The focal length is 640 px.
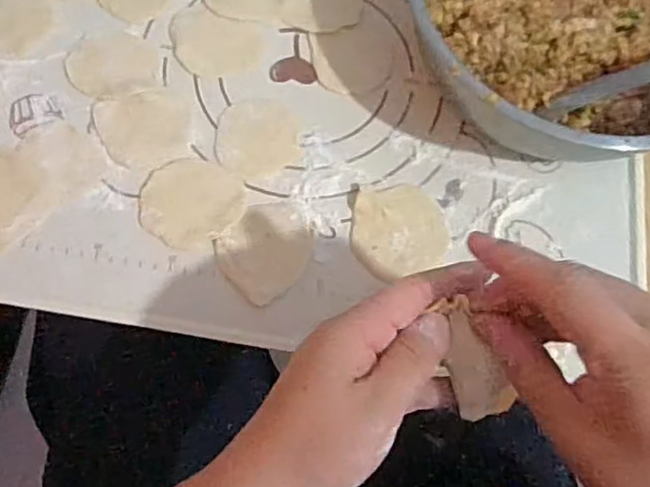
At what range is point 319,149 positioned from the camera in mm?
438

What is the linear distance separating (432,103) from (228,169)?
6.00 inches

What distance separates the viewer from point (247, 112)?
44.1 cm

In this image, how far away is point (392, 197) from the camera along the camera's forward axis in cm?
42.8

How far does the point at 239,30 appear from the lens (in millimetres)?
462

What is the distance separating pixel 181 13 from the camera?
46.0cm

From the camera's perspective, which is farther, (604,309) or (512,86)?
(512,86)

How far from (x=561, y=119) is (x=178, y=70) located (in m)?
0.264

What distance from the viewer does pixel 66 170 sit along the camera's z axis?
41.0cm

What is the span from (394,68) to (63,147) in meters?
0.238

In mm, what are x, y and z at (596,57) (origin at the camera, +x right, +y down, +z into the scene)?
(183, -126, 454)

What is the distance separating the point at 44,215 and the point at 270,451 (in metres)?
0.243

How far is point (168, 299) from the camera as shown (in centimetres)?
39.2

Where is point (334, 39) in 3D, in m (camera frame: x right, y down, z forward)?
(0.006, -0.147, 0.464)

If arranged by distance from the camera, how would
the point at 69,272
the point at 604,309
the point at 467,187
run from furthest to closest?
the point at 467,187, the point at 69,272, the point at 604,309

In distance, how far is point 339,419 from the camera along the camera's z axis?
25.2 centimetres

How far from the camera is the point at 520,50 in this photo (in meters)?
0.454

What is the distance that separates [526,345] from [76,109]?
0.325 metres

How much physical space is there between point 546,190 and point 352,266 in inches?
5.64

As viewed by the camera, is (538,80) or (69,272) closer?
(69,272)

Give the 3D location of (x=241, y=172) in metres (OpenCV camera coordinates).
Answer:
(-0.057, -0.047, 0.424)

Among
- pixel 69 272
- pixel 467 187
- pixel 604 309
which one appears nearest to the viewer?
pixel 604 309
